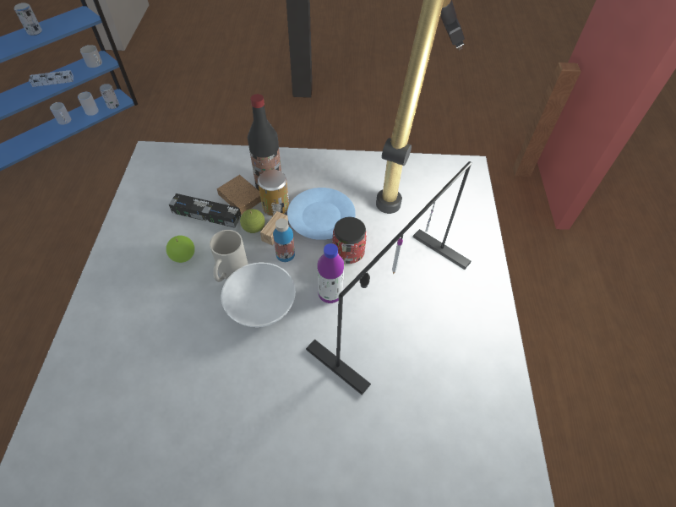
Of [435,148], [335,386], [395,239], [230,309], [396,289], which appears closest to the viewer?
[395,239]

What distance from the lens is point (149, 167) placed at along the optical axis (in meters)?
1.394

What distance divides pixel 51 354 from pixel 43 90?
6.139 ft

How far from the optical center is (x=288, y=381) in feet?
3.371

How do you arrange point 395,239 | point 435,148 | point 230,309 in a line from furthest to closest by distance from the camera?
point 435,148, point 230,309, point 395,239

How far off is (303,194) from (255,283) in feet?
1.008

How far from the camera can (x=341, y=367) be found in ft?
3.396

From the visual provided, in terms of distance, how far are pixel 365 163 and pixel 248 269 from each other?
0.512 meters

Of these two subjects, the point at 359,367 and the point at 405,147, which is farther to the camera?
the point at 405,147

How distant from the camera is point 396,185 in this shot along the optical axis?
48.79 inches

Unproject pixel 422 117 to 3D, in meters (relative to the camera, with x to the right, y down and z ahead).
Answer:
(0.476, -0.768, 2.703)

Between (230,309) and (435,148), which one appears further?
(435,148)

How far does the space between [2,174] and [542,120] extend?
2.622 metres

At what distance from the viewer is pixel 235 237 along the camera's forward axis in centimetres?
114.7

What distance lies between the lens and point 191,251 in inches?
46.26

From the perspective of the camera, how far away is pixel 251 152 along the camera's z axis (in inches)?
47.94

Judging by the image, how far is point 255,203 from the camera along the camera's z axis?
1.309m

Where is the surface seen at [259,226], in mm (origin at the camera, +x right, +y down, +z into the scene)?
(-201, -69, 1230)

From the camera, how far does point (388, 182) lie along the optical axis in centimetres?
123.2

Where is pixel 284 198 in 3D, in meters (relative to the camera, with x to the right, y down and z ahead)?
(-0.141, -0.145, 1.252)

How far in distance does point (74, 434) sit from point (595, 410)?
1.686 m

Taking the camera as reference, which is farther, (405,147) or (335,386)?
(405,147)

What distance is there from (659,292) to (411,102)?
1.643 meters
